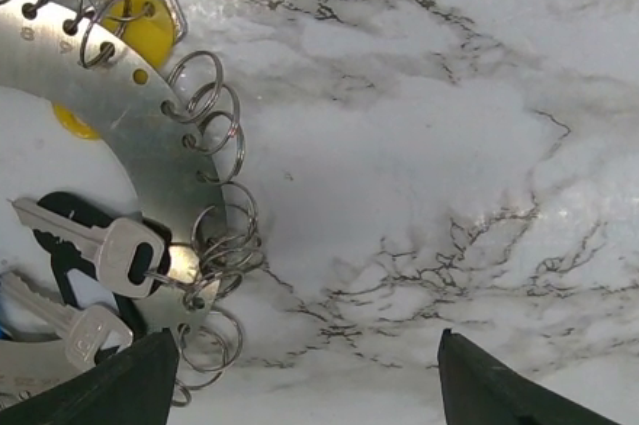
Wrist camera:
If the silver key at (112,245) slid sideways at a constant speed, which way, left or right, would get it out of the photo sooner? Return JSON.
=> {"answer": "left"}
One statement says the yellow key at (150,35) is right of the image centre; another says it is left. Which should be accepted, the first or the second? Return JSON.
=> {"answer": "the second"}
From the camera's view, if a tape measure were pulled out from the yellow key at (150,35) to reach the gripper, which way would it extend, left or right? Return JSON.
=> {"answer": "right"}
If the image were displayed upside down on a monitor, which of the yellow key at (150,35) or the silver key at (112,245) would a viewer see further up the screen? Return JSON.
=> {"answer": "the silver key"}
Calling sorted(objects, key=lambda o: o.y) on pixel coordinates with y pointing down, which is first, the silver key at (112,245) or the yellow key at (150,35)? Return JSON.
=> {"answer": "the yellow key"}
